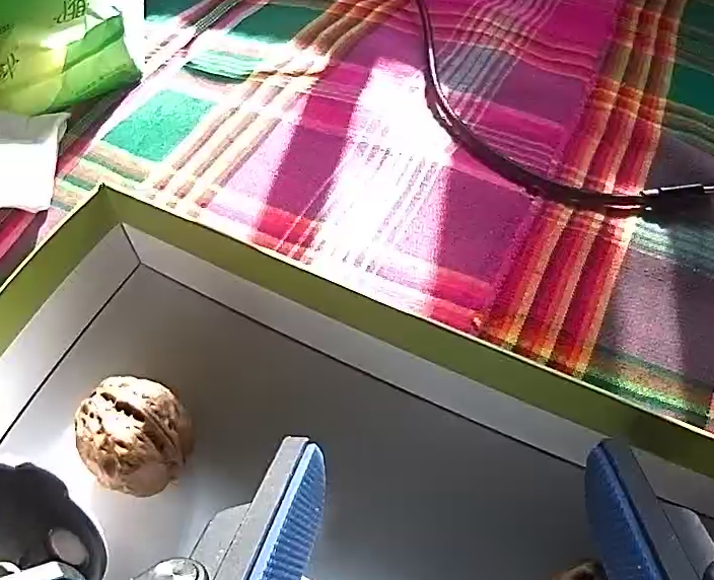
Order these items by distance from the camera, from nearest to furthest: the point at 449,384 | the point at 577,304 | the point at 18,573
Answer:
the point at 18,573 → the point at 449,384 → the point at 577,304

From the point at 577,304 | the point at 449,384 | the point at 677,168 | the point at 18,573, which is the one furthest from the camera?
the point at 677,168

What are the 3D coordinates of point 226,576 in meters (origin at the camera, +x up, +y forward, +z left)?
(-0.040, 0.080, 0.019)

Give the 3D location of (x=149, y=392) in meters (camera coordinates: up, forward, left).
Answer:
(-0.024, 0.140, 0.049)

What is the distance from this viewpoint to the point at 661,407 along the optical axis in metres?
0.147

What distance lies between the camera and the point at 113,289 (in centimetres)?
18.0

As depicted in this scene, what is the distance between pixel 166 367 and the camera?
0.166 m

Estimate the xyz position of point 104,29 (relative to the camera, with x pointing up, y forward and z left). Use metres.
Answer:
(0.104, 0.225, 0.106)

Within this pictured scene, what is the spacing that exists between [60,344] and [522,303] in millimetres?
133

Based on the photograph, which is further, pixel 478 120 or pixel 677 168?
pixel 478 120

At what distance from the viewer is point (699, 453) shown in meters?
0.109

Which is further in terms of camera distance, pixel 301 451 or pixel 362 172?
pixel 362 172

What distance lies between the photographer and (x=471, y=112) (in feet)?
0.725

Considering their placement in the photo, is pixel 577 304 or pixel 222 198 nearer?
pixel 577 304

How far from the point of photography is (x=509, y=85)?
228mm

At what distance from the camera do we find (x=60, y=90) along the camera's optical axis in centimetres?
23.3

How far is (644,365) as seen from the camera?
15.5cm

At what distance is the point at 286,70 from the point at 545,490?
0.189 meters

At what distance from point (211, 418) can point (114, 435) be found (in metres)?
0.032

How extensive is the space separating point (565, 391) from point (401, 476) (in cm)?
4.6

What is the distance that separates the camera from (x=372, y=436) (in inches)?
5.87

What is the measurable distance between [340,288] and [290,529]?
5.5cm

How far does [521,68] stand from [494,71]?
0.012 m
